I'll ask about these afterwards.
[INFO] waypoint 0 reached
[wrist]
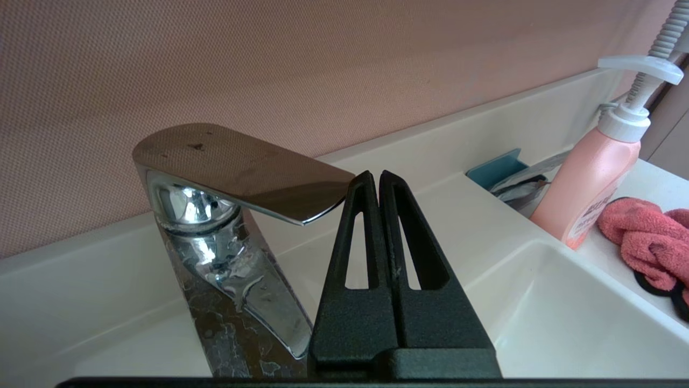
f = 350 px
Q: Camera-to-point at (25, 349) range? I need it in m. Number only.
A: 0.228
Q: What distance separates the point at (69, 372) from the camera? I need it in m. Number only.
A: 0.241
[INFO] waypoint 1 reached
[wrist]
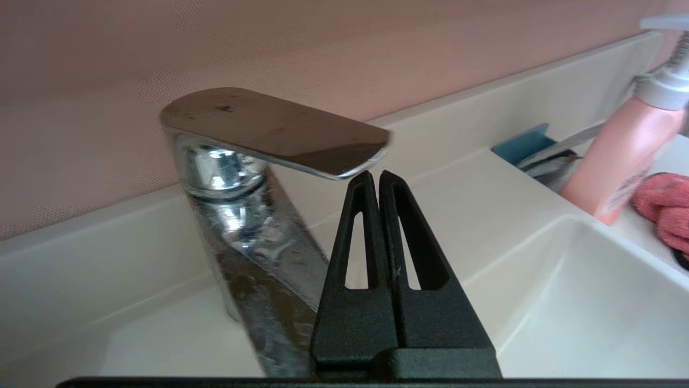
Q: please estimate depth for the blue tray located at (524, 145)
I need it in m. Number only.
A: 0.428
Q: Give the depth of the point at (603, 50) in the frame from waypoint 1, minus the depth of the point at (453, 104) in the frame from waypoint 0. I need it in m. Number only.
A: 0.065
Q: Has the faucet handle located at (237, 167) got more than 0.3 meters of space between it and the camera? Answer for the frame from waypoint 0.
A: no
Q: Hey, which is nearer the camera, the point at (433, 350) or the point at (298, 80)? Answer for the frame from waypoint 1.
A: point at (433, 350)
